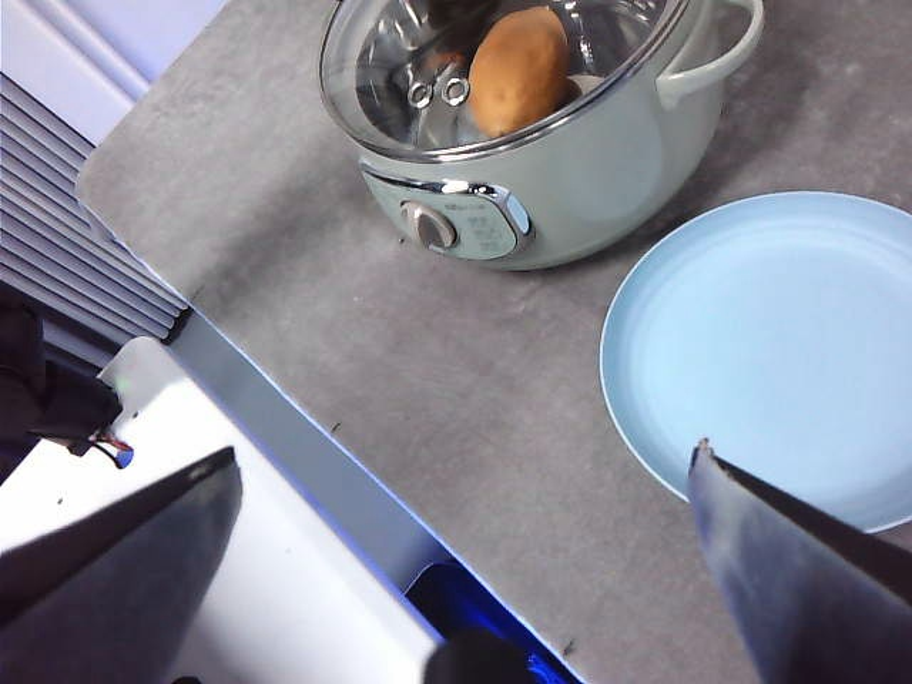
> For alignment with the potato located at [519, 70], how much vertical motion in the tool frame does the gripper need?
8.4 cm up
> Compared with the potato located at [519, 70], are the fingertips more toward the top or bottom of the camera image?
Bottom
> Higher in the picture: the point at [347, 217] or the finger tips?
The point at [347, 217]
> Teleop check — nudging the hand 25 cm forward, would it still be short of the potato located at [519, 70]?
Yes
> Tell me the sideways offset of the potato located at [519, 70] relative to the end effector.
3.3 cm right
